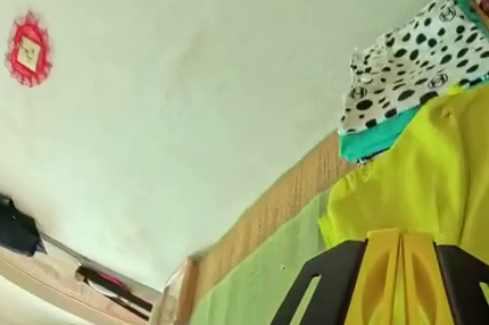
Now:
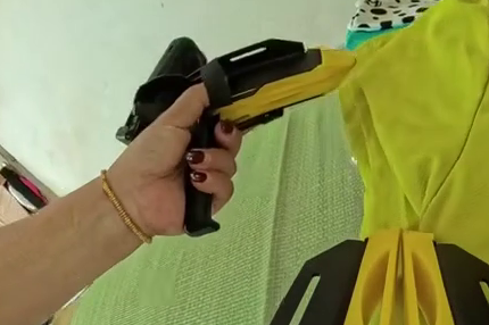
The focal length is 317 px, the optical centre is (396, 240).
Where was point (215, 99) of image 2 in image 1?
moved
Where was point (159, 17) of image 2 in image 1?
[180, 125]
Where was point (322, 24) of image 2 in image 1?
[326, 95]
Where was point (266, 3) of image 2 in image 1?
[271, 93]
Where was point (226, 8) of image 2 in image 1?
[236, 106]
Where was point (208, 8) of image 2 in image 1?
[220, 110]
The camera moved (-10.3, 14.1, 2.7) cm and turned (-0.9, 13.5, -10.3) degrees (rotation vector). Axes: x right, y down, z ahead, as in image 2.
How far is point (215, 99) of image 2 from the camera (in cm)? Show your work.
Match in image 1: it moved, so can't triangulate
Depth ~ 21.4 cm
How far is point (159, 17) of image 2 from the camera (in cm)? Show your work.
Match in image 1: (180, 125)
Lens distortion: too large to triangulate
Depth ~ 63.4 cm
